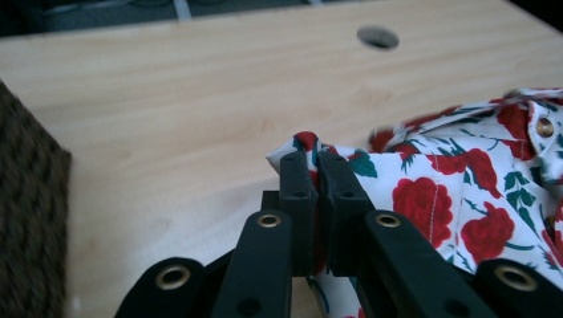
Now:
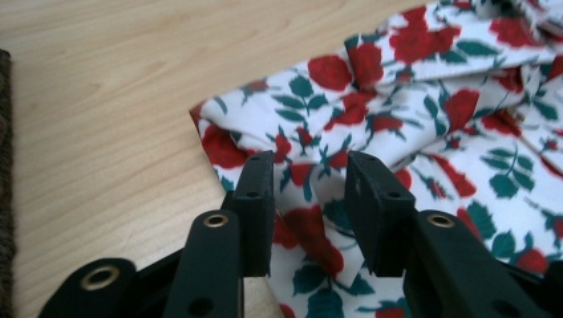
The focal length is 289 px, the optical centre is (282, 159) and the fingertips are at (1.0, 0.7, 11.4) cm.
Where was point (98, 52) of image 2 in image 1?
[167, 164]
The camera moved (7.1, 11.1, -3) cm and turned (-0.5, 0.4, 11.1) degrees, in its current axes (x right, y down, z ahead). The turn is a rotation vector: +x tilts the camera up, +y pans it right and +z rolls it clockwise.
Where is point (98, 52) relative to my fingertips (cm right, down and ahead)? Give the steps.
Same point in image 1: (167, 164)
Lens distortion: small
Corrected for the turn = (167, 164) rotated by (0.5, -0.4, -11.1) degrees = (168, 184)
Shift in y = 184 − 52 = 132 px
Pixels from centre = 184 − 159 = 25 px
Depth = (focal length × move down − pixels from centre × move ahead) ÷ shift = (289 × 11.1 − 25 × (-3)) ÷ 132 = (3207.9 − (-75)) ÷ 132 = 3282.9 ÷ 132 = 24.9 cm
Right of the camera ≈ -16.0 cm
Down from the camera ≈ -9.3 cm
Offset = (right, down, depth) − fingertips = (-16.0, -9.3, 24.9) − (1.0, 0.7, 11.4) = (-17.0, -10.0, 13.5) cm
Between the fingers? no
